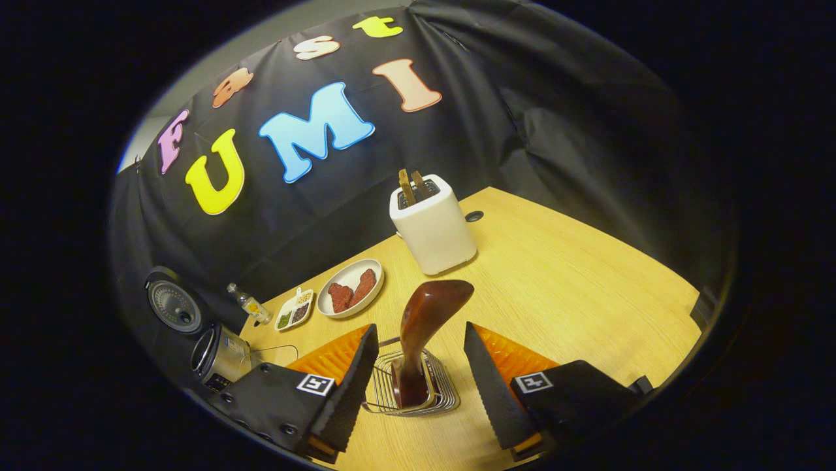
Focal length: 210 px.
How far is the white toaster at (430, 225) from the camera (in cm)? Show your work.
Physical span ≈ 11.1 cm
Edge pixels: (402, 238), (462, 211)
Span in the image = √((462 - 402)² + (238 - 211)²) = 66 px
Depth = focal length × physical span / span in the image = 210 × 11.1 / 66 = 35.3 cm
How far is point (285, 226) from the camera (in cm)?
61.5
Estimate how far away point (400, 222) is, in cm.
33.2
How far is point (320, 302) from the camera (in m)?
0.461
